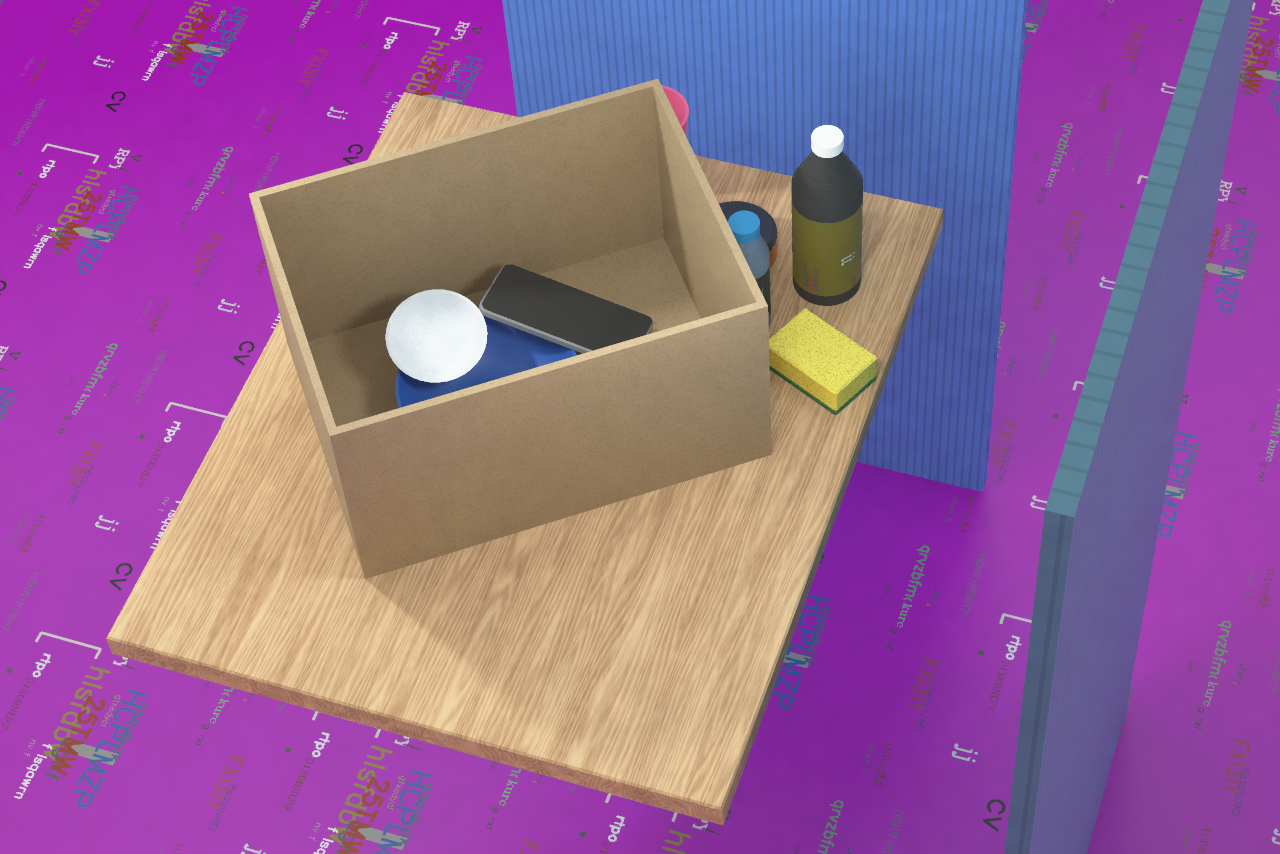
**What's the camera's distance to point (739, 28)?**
2.97 m.

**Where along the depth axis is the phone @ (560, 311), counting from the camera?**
2.53 m.

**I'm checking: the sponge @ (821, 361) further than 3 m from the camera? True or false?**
False.

